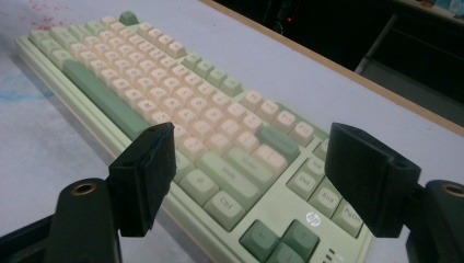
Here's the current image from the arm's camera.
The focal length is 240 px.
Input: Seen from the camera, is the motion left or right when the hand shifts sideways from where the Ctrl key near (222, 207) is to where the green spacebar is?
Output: left
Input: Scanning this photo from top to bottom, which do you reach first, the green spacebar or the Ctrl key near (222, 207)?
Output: the green spacebar
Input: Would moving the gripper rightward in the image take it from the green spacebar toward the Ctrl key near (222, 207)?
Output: yes
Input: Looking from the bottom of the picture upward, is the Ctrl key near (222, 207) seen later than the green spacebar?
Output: no
